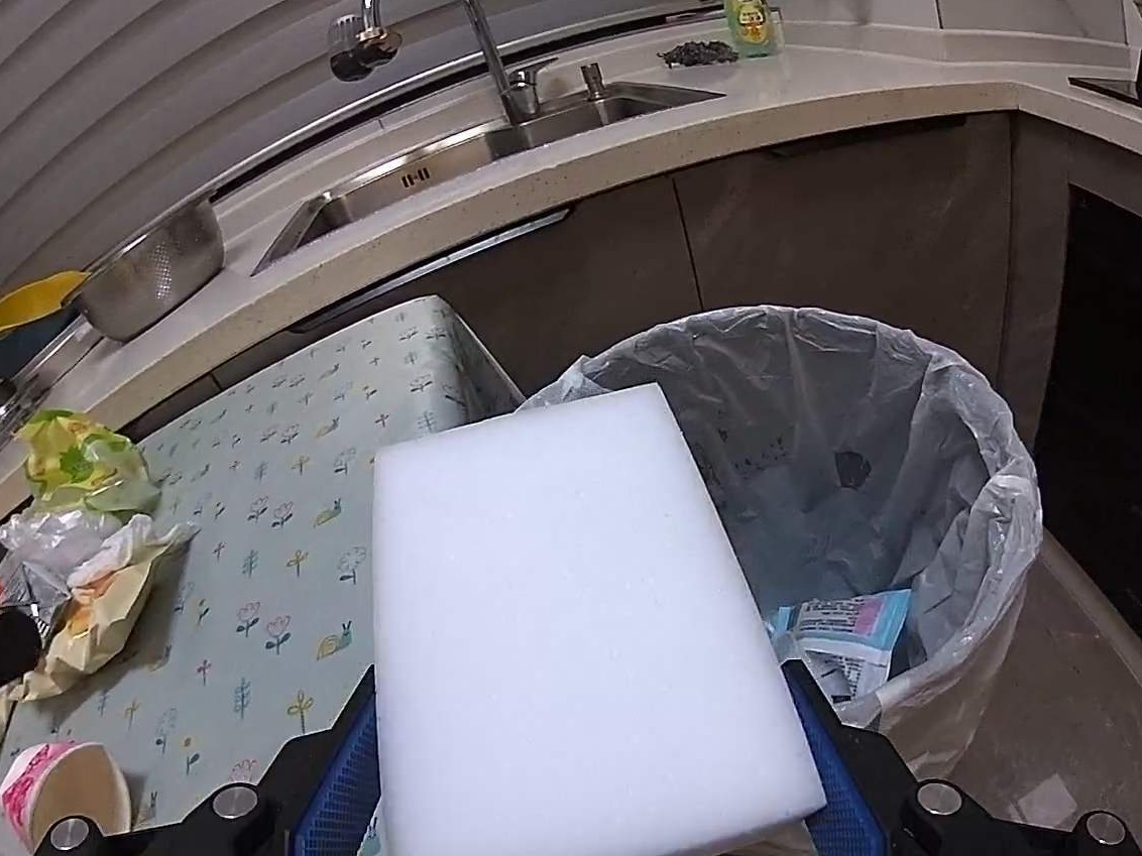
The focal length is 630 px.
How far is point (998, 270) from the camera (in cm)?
71.2
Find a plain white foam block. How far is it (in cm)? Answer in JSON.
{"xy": [585, 711], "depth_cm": 9.5}
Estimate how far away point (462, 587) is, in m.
0.112
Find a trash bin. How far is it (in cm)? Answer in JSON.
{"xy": [861, 461], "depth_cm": 38.0}
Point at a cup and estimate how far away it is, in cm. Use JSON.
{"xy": [76, 765], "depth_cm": 21.1}
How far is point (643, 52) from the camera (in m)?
0.895
